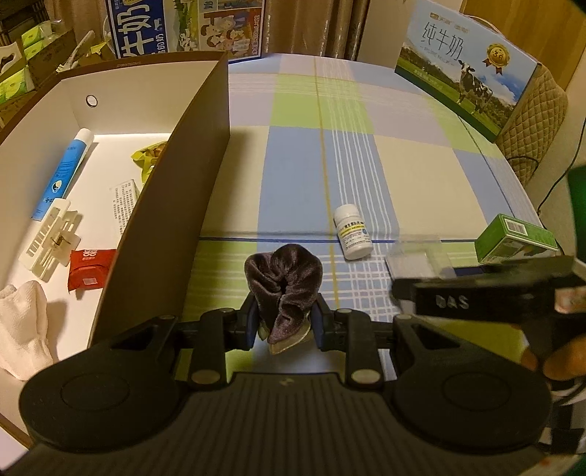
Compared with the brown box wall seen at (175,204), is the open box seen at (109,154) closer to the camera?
Nope.
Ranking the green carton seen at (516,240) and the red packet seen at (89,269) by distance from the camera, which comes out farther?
The green carton.
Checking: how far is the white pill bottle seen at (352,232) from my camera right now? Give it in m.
0.235 meters.
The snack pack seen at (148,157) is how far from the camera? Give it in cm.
26.4 centimeters.
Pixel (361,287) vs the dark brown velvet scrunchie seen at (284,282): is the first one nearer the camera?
Nope.
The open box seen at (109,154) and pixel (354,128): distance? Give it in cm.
33.5 centimeters.
